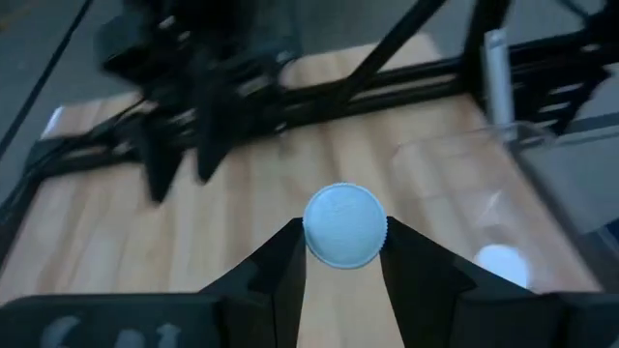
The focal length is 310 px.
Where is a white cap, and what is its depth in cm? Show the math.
Location: (344, 217)
Edges: (344, 183), (344, 268)
Size in pixels = 268 − 183 = 85 px
Real size ≈ 2.5 cm
Depth = focal length × real size ÷ size in pixels = 310 × 2.5 ÷ 85 = 9.1 cm
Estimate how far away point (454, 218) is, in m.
0.385
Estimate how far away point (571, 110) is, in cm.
55.3
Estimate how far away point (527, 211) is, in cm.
37.8
